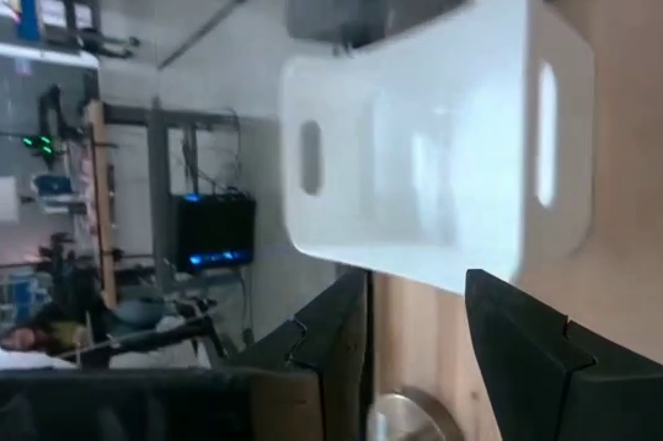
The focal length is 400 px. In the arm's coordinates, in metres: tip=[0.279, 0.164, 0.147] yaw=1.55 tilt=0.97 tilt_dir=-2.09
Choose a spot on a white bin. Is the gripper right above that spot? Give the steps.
White bin: at (449, 113)
Where the gripper would land: (632, 271)
Error right in the image ≈ -0.103 m
Error up in the image ≈ 0.102 m
Image right, in the arm's axes = (cos(yaw), sin(yaw)) = (cos(1.55), sin(1.55)) = (0.021, 1.000)
Image up, in the arm's axes = (-sin(yaw), cos(yaw)) = (-1.000, 0.021)
Move = error right × image right + error up × image up = -0.103 × (0.021, 1.000) + 0.102 × (-1.000, 0.021) = (-0.104, -0.101) m
Target = tip + move = (0.279, 0.164) + (-0.104, -0.101) = (0.175, 0.063) m
Distance to move = √((-0.104)² + (-0.101)²) = 0.145 m
Lined up (within 0.02 m)? 0.145 ≥ 0.02, so no
